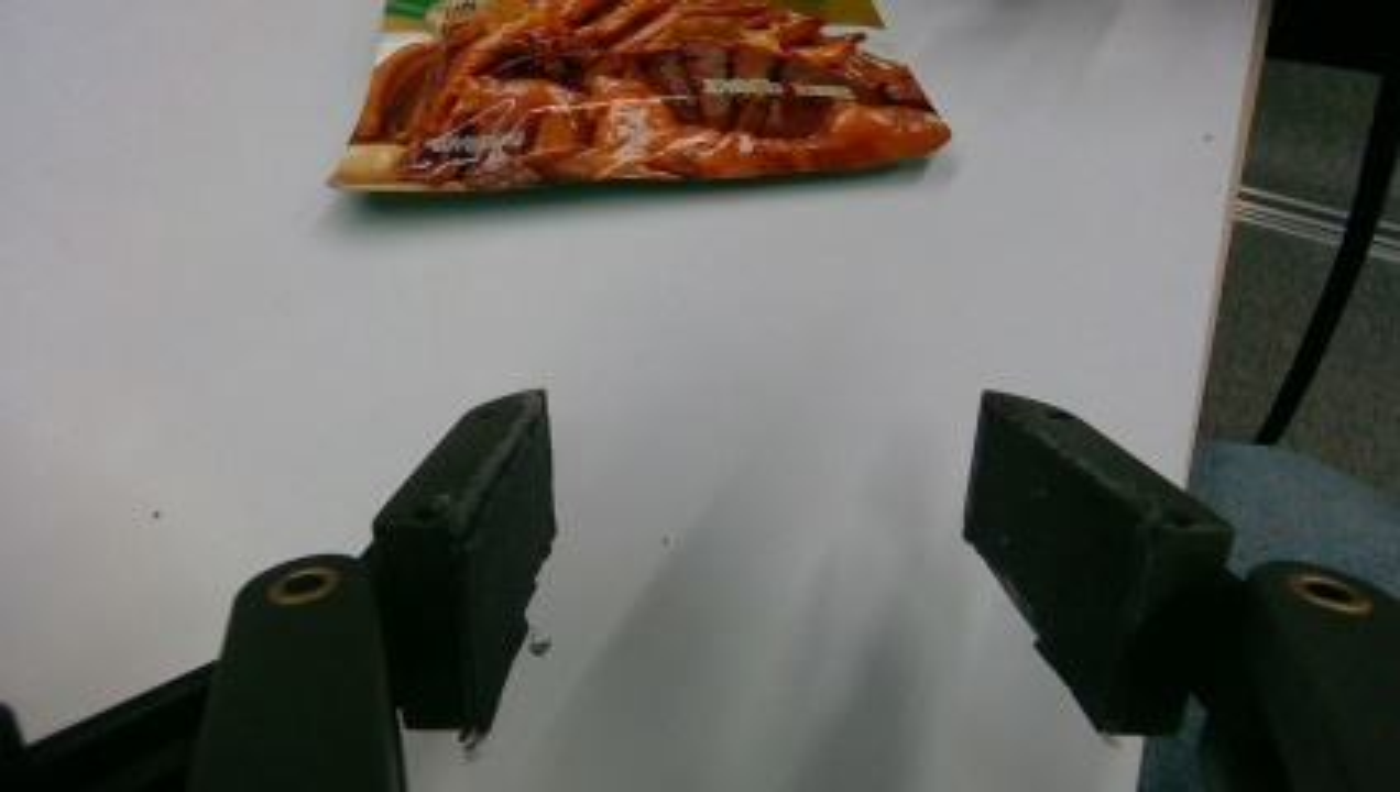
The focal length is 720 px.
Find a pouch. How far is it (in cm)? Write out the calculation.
Location: (645, 100)
Opposite edges: (368, 97), (926, 97)
Span in pixels = 926 − 368 = 558 px
True span ≈ 16.3 cm
Distance = focal length × true span / span in pixels = 720 × 16.3 / 558 = 21.0 cm
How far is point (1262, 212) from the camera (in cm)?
111.0
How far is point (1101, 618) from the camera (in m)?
0.072
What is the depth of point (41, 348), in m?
0.169
